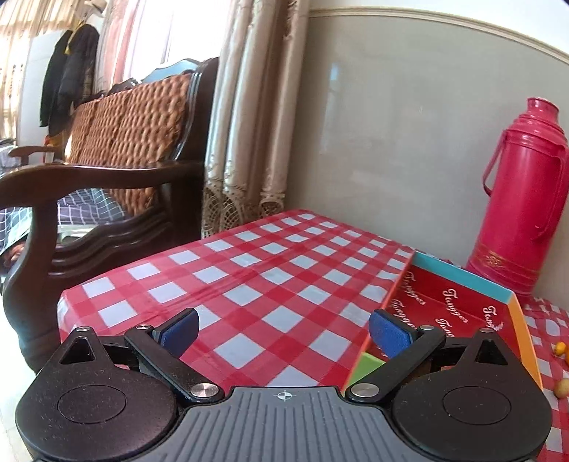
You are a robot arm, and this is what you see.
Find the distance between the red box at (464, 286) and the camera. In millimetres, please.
305 mm
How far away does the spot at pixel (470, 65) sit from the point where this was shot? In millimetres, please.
393 mm
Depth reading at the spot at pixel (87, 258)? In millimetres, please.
508 mm
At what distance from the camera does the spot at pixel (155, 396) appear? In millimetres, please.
52 mm
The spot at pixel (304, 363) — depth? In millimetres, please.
210 mm
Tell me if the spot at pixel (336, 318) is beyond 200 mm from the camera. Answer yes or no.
yes
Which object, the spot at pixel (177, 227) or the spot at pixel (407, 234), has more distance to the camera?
the spot at pixel (177, 227)
